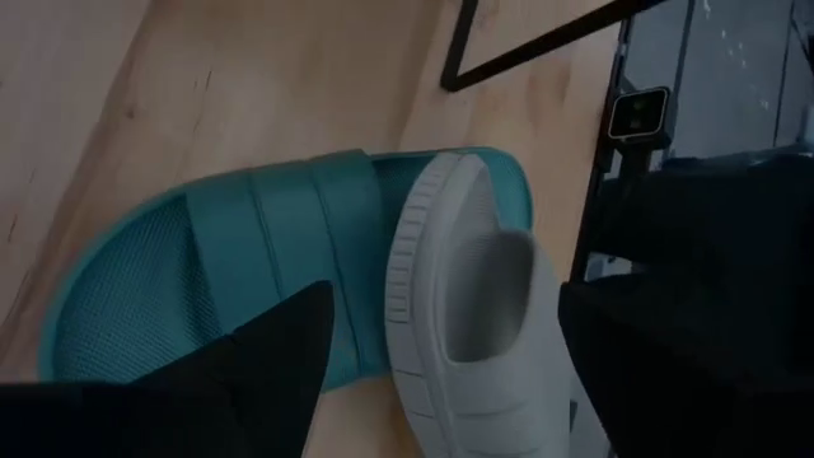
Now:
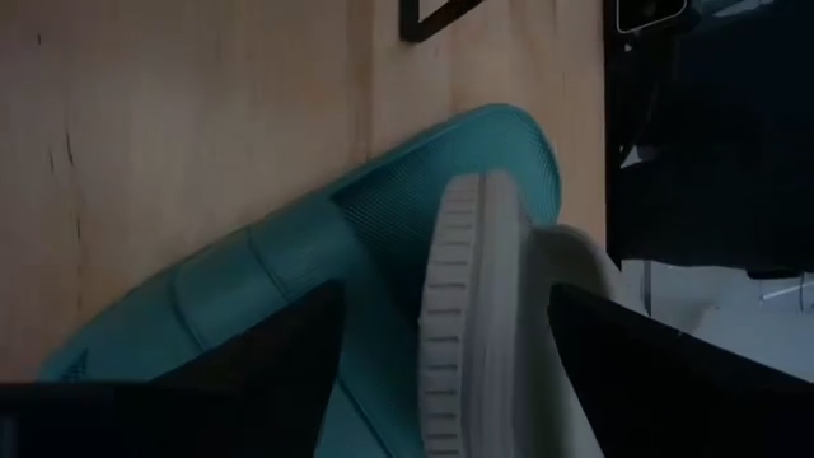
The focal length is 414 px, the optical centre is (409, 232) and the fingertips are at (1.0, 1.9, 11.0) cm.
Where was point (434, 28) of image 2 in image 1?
[465, 82]
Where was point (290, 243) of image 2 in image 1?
[335, 177]
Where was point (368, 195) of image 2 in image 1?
[388, 174]
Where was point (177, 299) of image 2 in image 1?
[252, 185]
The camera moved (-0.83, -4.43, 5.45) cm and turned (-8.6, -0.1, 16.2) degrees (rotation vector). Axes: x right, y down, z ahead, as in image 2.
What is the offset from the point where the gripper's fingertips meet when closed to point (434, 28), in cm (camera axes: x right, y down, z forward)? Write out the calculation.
In image 1: (465, 82)
Lens distortion: small
Corrected for the turn = (465, 82) rotated by (8.6, 0.1, -16.2) degrees = (413, -3)
Shift in y = -3 − 28 = -31 px
Pixels from centre = -3 − 232 = -235 px
Depth = (focal length × move down − pixels from centre × move ahead) ÷ shift = (414 × (-4.43) − (-235) × 5.45) ÷ (-31) = (-1834.02 − (-1280.75)) ÷ (-31) = -553.27 ÷ (-31) = 17.8 cm
Right of the camera = (x − centre x) × depth ÷ focal length = (434 − 409) × 17.8 ÷ 414 = 1.1 cm
Down from the camera = (y − centre y) × depth ÷ focal length = (28 − 232) × 17.8 ÷ 414 = -8.8 cm
From the fingertips = (right, down, depth) − fingertips = (1.1, -8.8, 17.8) − (1.0, 1.9, 11.0) = (0.1, -10.7, 6.8) cm
If I closed now, would that point be between the fingertips? no
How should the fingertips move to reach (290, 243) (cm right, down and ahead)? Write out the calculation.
In image 1: (335, 177)
Lens distortion: small
Corrected for the turn = (335, 177) rotated by (8.6, 0.1, -16.2) degrees = (312, 137)
Shift in y = 137 − 243 = -106 px
Pixels from centre = 137 − 232 = -95 px
Depth = (focal length × move down − pixels from centre × move ahead) ÷ shift = (414 × (-4.43) − (-95) × 5.45) ÷ (-106) = (-1834.02 − (-517.75)) ÷ (-106) = -1316.27 ÷ (-106) = 12.4 cm
Right of the camera = (x − centre x) × depth ÷ focal length = (290 − 409) × 12.4 ÷ 414 = -3.6 cm
Down from the camera = (y − centre y) × depth ÷ focal length = (243 − 232) × 12.4 ÷ 414 = 0.3 cm
From the fingertips = (right, down, depth) − fingertips = (-3.6, 0.3, 12.4) − (1.0, 1.9, 11.0) = (-4.6, -1.6, 1.4) cm
If I closed now, would that point be between the fingertips? no
